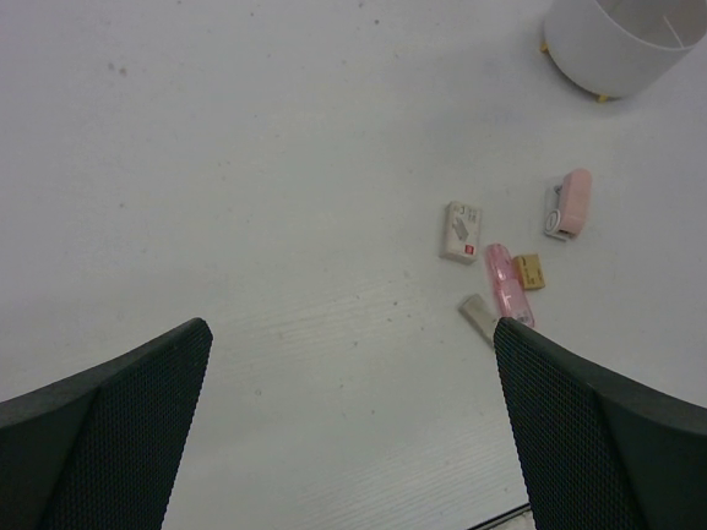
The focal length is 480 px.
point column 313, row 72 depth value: 476mm
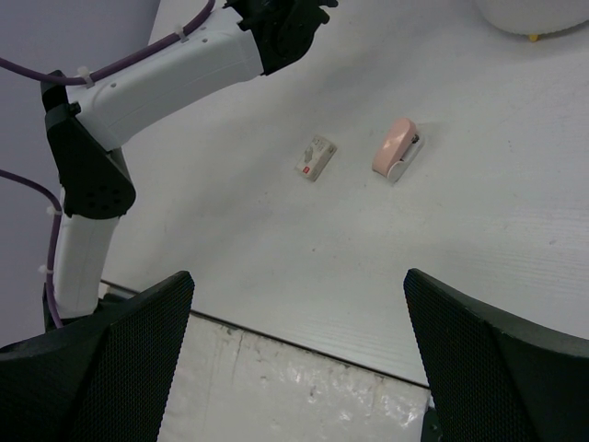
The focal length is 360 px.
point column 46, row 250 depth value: 770mm
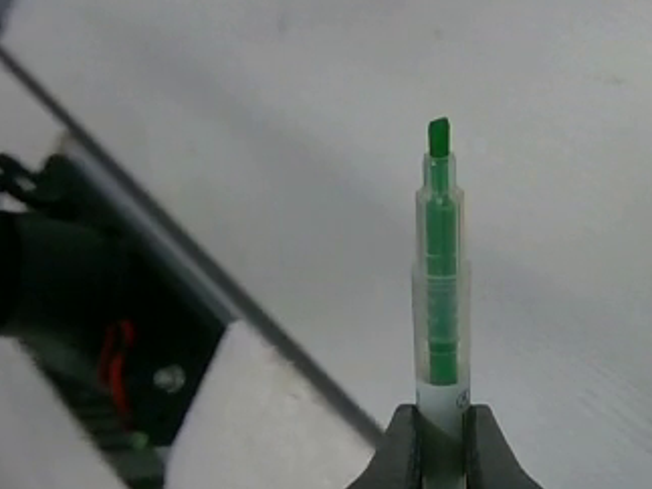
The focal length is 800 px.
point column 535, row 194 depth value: 290mm
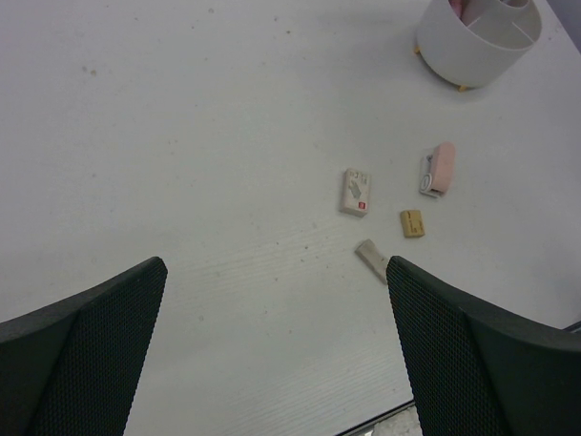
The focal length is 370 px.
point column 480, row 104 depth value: 557mm
